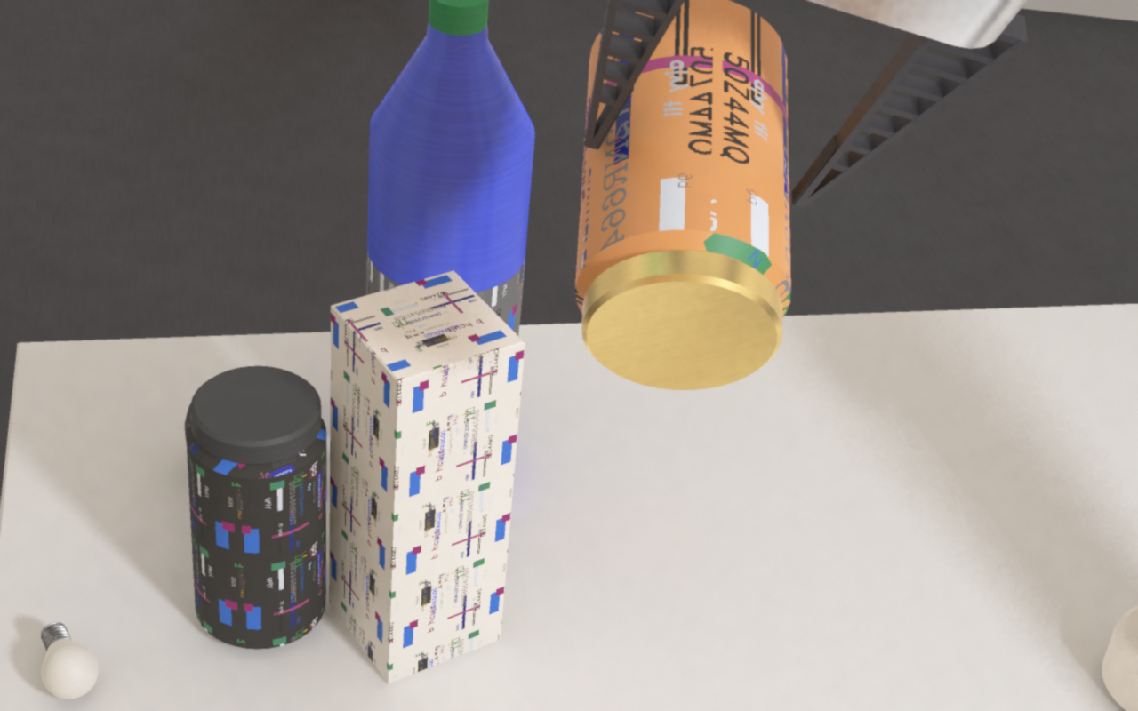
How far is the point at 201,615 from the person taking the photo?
0.991 m

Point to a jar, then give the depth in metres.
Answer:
(258,506), 0.925 metres

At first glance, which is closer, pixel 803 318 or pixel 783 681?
pixel 783 681

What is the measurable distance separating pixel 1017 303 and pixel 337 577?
1835 millimetres

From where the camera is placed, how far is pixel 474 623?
3.255 feet

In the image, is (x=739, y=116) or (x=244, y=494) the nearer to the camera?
(x=739, y=116)

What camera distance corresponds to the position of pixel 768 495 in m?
1.129

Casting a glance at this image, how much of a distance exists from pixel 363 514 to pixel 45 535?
220 mm

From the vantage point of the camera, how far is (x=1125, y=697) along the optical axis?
39.43 inches

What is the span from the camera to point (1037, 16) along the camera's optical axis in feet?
11.245

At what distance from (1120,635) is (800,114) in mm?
2121

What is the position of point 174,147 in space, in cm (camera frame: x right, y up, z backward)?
(-59.7, 31.6, -281.2)

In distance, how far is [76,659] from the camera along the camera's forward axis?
94.1 cm

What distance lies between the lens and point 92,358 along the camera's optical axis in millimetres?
1183

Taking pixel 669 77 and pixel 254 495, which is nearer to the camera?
pixel 669 77

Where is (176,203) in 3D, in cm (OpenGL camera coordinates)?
(-56.8, 22.1, -268.8)

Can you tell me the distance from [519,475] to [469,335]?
0.812ft

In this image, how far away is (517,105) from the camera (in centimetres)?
97.8
